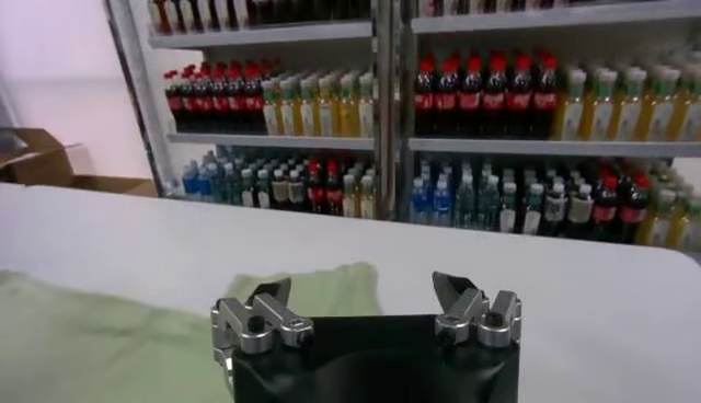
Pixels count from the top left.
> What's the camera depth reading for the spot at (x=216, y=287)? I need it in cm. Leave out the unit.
43.6
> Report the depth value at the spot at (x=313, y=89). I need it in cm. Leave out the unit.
125.8
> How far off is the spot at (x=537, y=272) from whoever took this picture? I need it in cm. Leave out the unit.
42.9
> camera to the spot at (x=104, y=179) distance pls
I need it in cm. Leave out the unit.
257.5
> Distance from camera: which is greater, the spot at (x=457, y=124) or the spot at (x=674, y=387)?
spot at (x=457, y=124)
